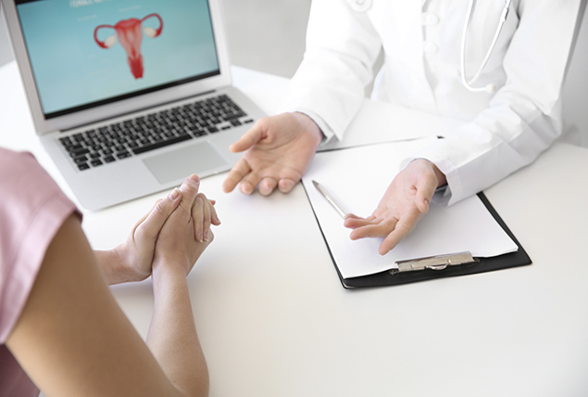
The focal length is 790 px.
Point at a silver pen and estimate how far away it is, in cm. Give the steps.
Pixel: (330, 198)
Opposite edges: (313, 181), (344, 216)
Size in pixels = √((344 - 313)² + (216 - 181)²) = 47 px
True size ≈ 5.9 cm
Distance from the camera = focal length × true size / size in pixels = 790 × 5.9 / 47 = 99.2 cm
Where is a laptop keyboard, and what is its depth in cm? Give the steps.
Pixel: (152, 132)
Opposite edges: (68, 152), (241, 109)
Size in pixels = √((241 - 68)² + (152 - 109)²) = 178 px
True size ≈ 26.1 cm
Distance from the camera = focal length × true size / size in pixels = 790 × 26.1 / 178 = 115.8 cm
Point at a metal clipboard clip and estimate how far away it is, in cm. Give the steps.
Pixel: (433, 262)
Opposite edges: (388, 271), (477, 258)
Size in pixels = √((477 - 388)² + (271 - 258)²) = 90 px
True size ≈ 10.2 cm
Distance from the camera = focal length × true size / size in pixels = 790 × 10.2 / 90 = 89.5 cm
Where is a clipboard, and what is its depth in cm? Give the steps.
Pixel: (440, 264)
Opposite edges: (338, 275), (525, 251)
Size in pixels = √((525 - 338)² + (275 - 251)²) = 189 px
True size ≈ 21.3 cm
Distance from the camera = focal length × true size / size in pixels = 790 × 21.3 / 189 = 89.0 cm
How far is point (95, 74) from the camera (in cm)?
118.4
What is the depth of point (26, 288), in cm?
60.8
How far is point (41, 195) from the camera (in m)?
0.616
